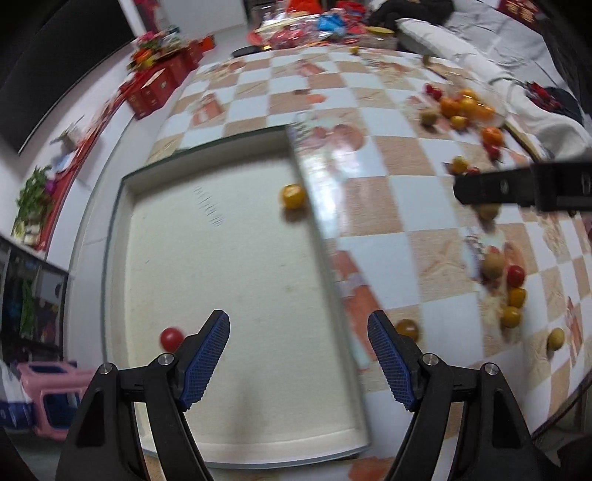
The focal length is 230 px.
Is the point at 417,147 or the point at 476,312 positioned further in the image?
the point at 417,147

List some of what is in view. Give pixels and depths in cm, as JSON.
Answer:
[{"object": "small red fruit", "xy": [171, 339], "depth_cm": 15.8}, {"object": "yellow fruit", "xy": [292, 196], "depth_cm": 19.2}, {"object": "brown fruit", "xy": [407, 328], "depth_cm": 14.8}, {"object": "shallow cream tray", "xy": [246, 265], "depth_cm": 19.0}]

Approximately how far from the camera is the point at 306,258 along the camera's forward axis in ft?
0.625

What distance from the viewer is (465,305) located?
163mm

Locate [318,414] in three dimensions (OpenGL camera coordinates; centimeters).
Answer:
(1.5, -12.3, -14.3)

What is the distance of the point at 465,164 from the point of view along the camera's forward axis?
0.646 ft

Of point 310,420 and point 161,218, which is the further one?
point 161,218

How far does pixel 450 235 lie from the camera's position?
188 millimetres

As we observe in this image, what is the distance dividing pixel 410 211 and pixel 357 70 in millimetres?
327

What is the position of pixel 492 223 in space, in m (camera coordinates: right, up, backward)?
(0.218, 0.033, -0.187)

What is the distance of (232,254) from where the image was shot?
0.638ft

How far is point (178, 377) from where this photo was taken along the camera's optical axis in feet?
0.212

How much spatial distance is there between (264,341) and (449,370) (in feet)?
0.443

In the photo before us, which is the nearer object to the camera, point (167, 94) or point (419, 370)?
point (419, 370)

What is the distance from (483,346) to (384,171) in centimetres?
20.4

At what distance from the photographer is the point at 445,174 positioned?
21.4 centimetres

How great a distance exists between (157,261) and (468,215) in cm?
32.8

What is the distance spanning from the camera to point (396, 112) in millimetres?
260
